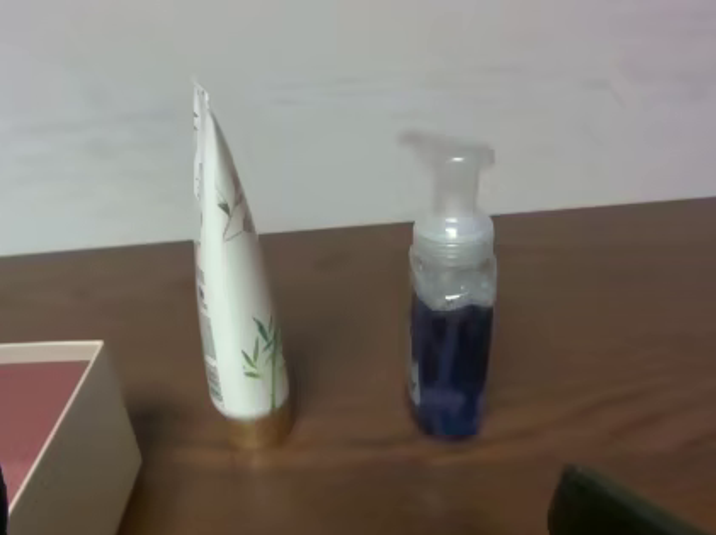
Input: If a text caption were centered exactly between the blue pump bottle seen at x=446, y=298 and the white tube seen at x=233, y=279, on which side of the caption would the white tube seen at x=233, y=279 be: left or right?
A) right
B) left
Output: B) left
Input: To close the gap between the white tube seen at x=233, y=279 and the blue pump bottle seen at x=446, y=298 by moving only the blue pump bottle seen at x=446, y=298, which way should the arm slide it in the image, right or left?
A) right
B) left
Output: B) left
